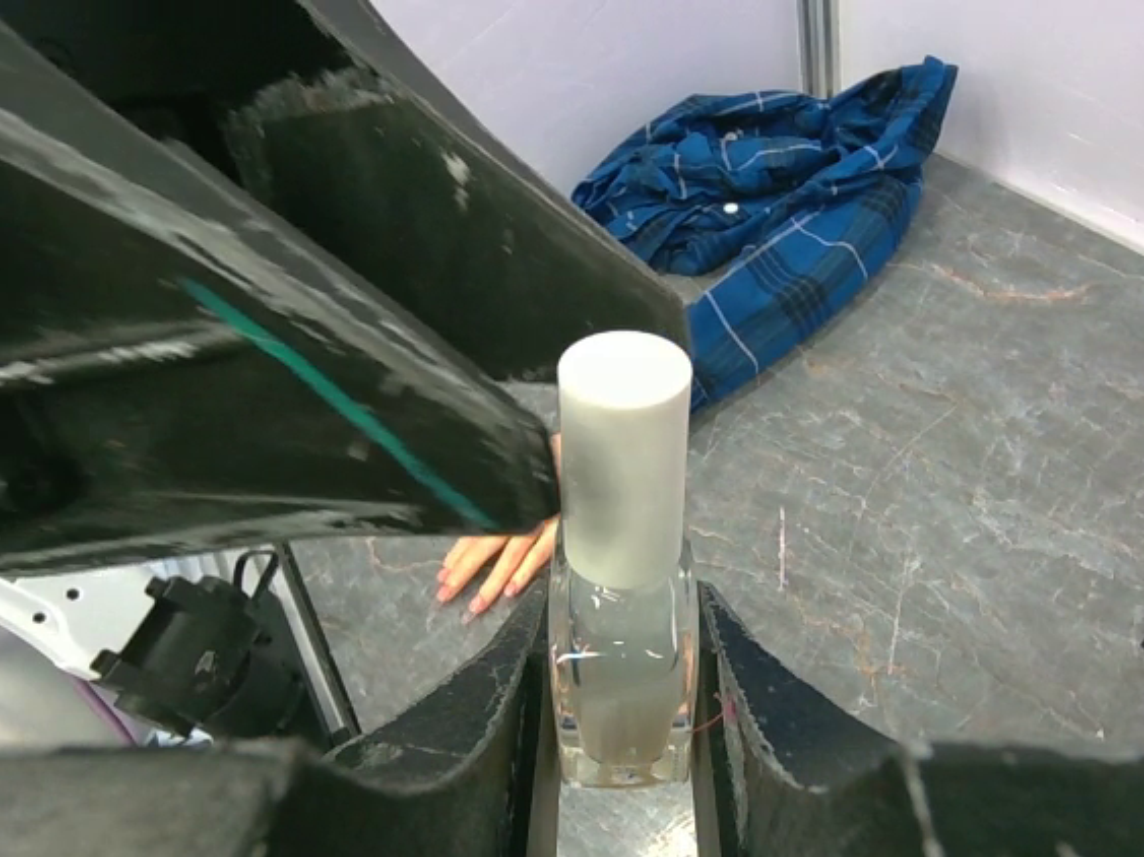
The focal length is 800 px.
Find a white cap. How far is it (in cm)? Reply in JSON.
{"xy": [626, 380], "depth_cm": 8.9}
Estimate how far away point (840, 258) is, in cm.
64.6
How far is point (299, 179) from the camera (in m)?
0.125
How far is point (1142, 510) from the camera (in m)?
0.510
